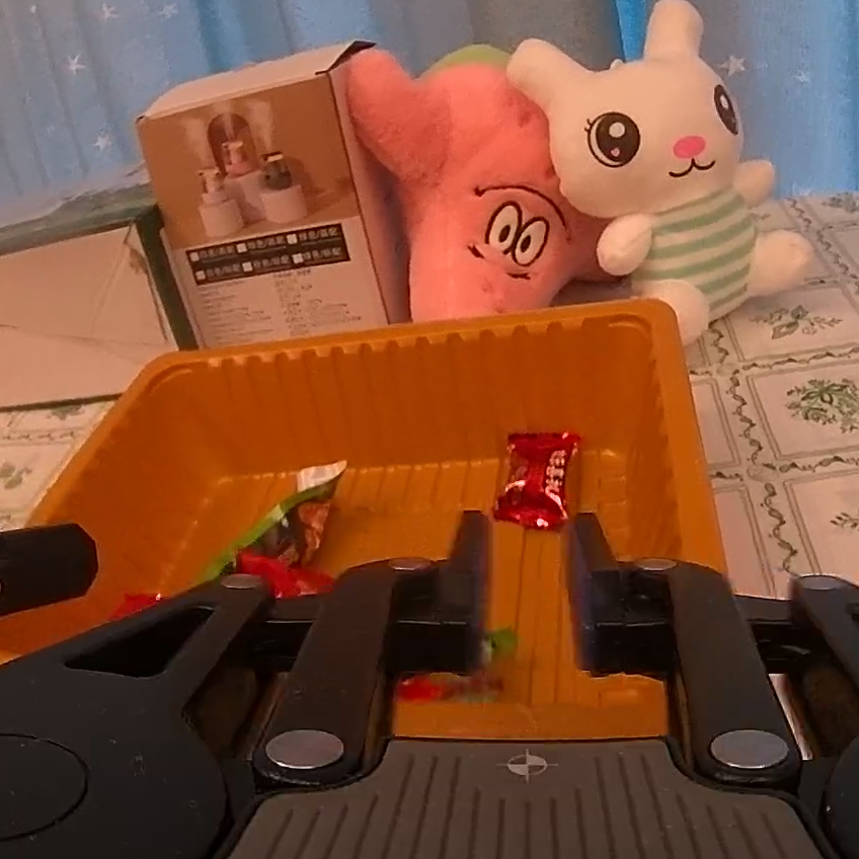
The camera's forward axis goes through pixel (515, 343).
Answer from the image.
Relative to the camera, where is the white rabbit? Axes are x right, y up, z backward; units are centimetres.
(6.2, 11.4, -39.2)
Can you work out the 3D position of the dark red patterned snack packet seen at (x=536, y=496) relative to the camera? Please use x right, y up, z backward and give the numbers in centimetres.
(0.5, -6.4, -32.3)
